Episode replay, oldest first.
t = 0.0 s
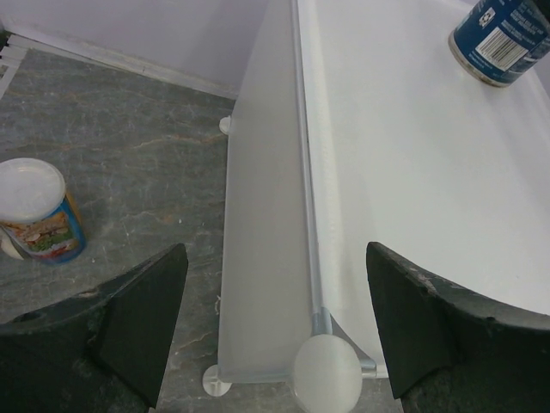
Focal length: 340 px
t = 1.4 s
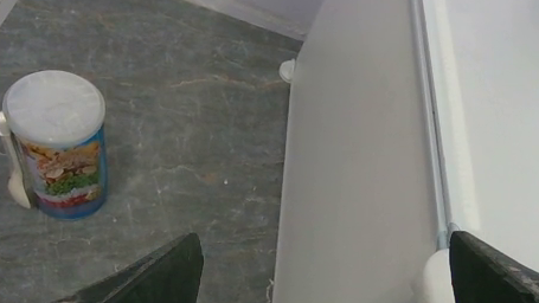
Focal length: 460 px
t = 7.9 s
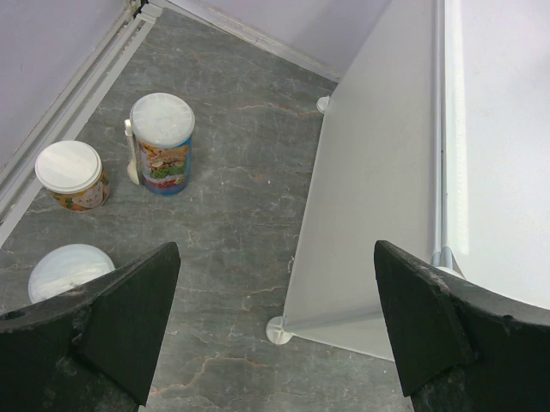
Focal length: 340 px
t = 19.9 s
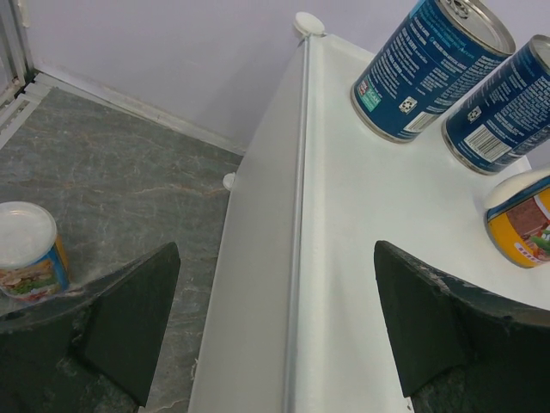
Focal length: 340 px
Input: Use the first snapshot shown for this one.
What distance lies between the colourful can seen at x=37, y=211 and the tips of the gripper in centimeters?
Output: 27.2 centimetres
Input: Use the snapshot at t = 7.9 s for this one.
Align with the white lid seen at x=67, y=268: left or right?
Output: Left
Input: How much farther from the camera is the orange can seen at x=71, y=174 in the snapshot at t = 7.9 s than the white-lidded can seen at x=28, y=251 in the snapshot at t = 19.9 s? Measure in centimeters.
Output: 7.4 centimetres
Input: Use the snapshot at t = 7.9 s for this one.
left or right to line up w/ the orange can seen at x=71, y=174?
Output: Left
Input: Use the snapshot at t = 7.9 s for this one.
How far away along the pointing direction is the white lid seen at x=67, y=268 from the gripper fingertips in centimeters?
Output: 8.1 centimetres
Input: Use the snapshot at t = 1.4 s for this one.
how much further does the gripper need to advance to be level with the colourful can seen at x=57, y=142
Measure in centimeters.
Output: 15.6 centimetres
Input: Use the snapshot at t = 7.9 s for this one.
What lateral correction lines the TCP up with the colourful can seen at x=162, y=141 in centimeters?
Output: Left 12.1 centimetres
